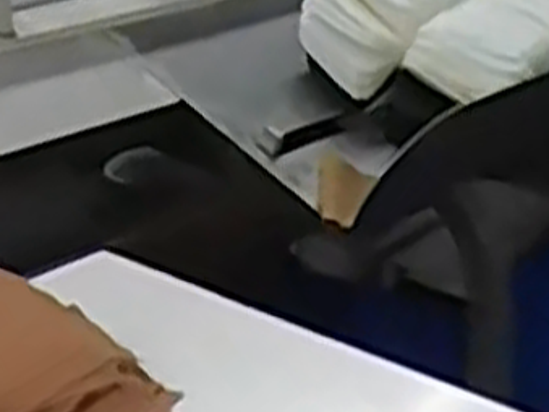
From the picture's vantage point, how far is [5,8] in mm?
1167

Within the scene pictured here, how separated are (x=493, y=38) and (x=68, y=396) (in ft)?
2.225

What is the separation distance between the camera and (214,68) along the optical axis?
3.819 ft

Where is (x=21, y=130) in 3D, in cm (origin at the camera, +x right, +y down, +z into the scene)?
(-21.9, -6.6, 107.9)

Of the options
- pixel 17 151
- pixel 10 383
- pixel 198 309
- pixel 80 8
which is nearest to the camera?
pixel 10 383

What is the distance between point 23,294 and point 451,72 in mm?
612

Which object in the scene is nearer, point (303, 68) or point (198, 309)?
point (198, 309)

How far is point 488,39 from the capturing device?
3.743 feet

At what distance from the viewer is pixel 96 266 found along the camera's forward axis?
762mm

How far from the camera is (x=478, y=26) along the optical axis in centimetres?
115.0

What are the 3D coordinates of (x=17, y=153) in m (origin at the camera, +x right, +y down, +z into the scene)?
(-0.216, -0.045, 1.044)

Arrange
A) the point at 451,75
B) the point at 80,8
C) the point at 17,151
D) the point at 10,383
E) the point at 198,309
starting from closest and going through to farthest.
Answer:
the point at 10,383, the point at 198,309, the point at 17,151, the point at 451,75, the point at 80,8

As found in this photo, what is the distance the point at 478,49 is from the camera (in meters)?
1.143

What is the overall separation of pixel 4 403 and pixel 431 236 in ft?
3.239

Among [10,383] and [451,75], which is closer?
[10,383]

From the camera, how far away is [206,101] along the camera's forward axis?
3.783 ft

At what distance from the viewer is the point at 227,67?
1172 millimetres

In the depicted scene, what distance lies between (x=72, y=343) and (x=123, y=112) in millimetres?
517

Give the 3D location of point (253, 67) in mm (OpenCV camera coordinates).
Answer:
(-20, -134, 1192)

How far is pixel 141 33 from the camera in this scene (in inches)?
47.64

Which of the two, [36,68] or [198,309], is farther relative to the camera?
[36,68]

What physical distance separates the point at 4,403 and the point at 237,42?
0.670 meters

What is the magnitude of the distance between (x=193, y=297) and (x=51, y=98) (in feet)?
1.464
